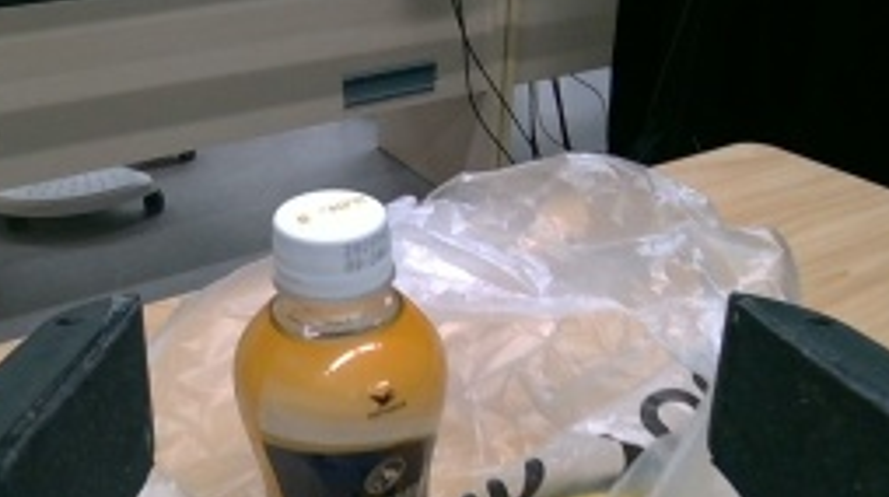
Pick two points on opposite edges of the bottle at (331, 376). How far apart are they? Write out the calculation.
Real size ~ 5.7 cm
Edge pixels: (235, 398), (444, 352)
Size in pixels = sqrt((444 - 235)**2 + (398 - 352)**2) = 214 px
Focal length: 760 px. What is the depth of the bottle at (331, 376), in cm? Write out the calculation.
Depth = focal length * real size / size in pixels = 760 * 5.7 / 214 = 20.2 cm
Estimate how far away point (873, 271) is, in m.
0.469
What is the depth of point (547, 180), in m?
0.323
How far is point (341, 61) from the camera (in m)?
1.481
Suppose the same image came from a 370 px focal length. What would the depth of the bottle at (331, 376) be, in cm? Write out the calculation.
Depth = focal length * real size / size in pixels = 370 * 5.7 / 214 = 9.9 cm
